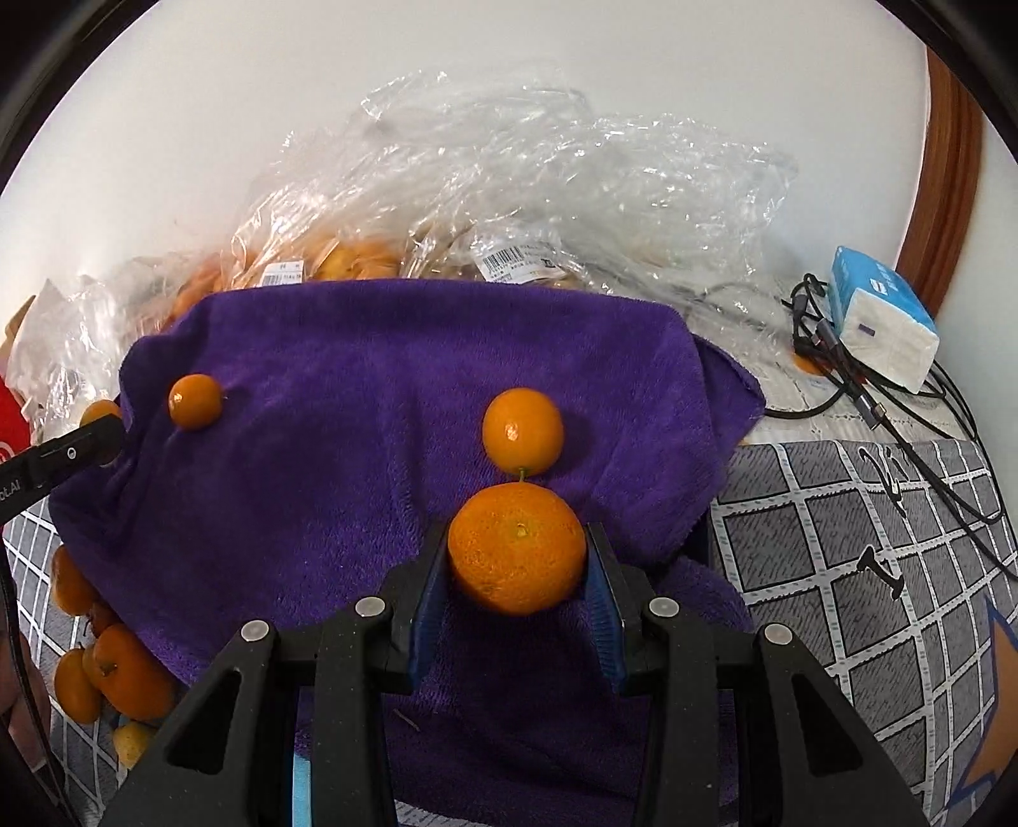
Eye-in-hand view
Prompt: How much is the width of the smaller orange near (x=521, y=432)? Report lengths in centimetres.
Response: Around 3.0 centimetres

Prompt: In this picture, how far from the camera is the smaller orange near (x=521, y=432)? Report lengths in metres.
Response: Around 0.137 metres

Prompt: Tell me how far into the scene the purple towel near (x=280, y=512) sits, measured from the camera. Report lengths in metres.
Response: Around 0.141 metres

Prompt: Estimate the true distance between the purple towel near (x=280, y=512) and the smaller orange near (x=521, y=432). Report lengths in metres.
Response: Around 0.107 metres

